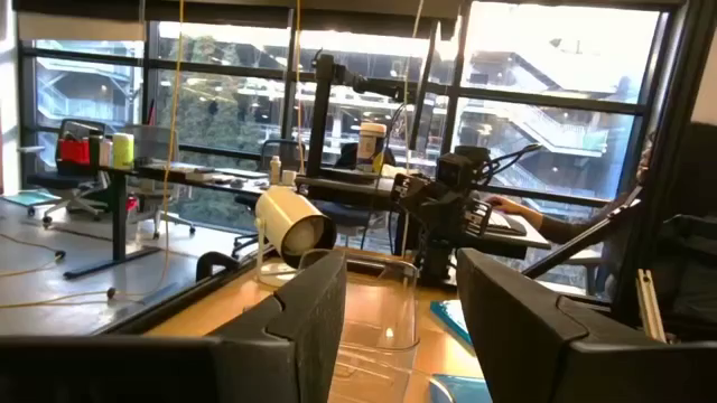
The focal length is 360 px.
**Question:** Distance between pixel (305, 96) and pixel (698, 282) please
Give it in m. Leave out the unit.
**Answer:** 2.97

**Question:** In terms of distance from the camera, by what margin does pixel (481, 121) exceed pixel (199, 335) in m? Leave out the unit.
**Answer:** 2.47

**Question:** Out of pixel (648, 69) and pixel (698, 282), which one is the farther away?
**Answer:** pixel (648, 69)

**Question:** If you stretched a string from pixel (199, 335) straight to pixel (648, 69), how long would it be in m? Leave out the unit.
**Answer:** 3.43

**Question:** What's the 3D distance pixel (239, 114) to pixel (30, 305) in m? Leave out the unit.
**Answer:** 2.09

**Question:** how far away is pixel (305, 96) from the camera in this shot
Give it in m. Leave out the unit.
**Answer:** 3.22

